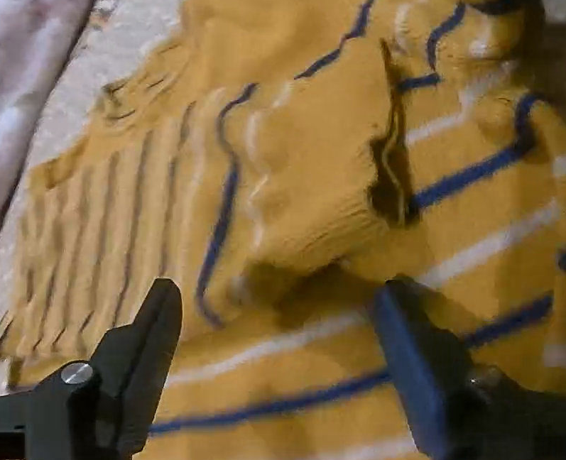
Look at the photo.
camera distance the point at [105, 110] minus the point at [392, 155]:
20.0 cm.
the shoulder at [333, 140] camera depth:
13.3 cm.
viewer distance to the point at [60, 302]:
25.4 cm.
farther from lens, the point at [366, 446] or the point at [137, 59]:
The point at [137, 59].
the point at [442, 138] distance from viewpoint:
12.1 cm.
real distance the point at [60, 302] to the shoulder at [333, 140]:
21.4 cm.
